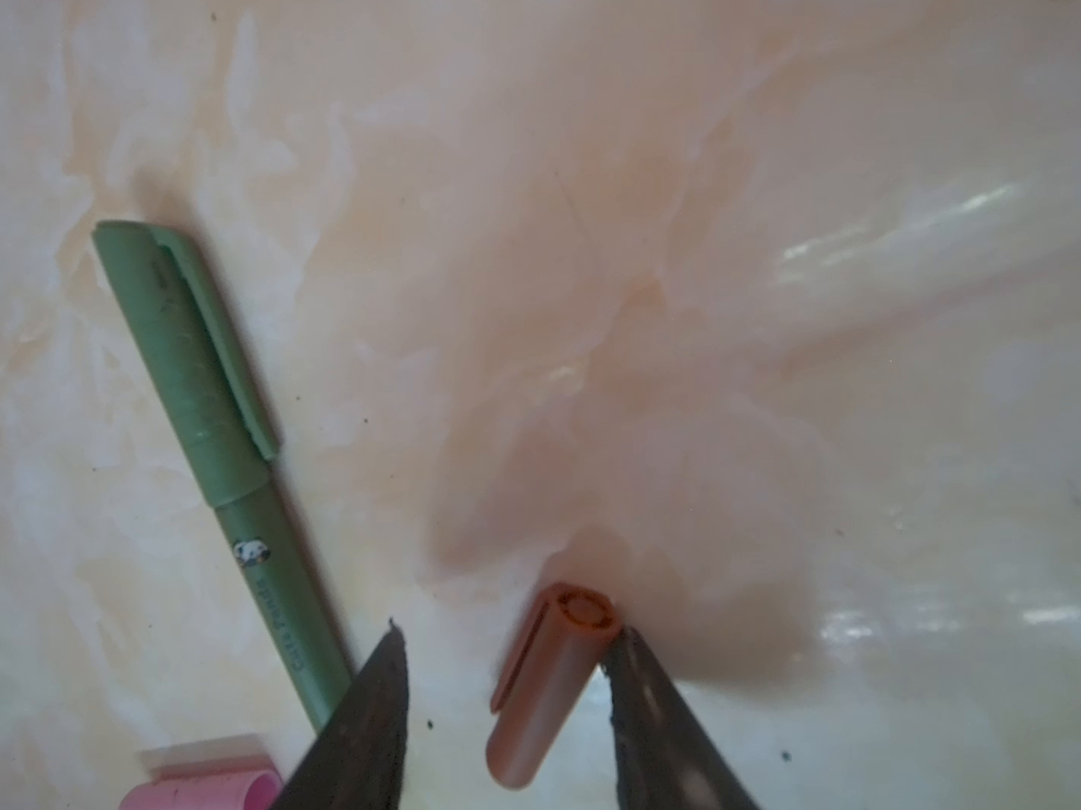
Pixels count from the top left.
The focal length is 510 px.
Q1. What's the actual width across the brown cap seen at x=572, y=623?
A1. It's about 15 mm across.

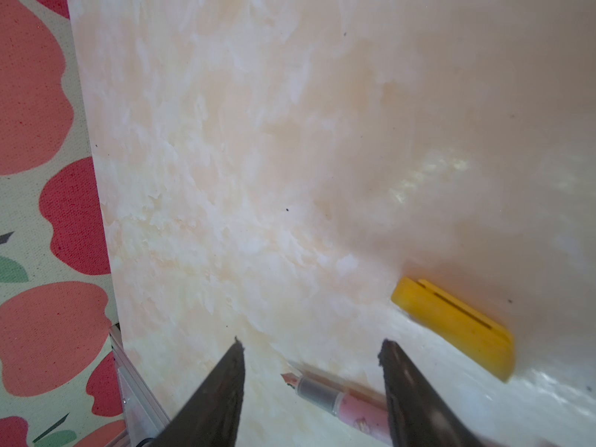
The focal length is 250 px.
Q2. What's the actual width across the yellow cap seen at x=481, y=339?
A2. It's about 15 mm across.

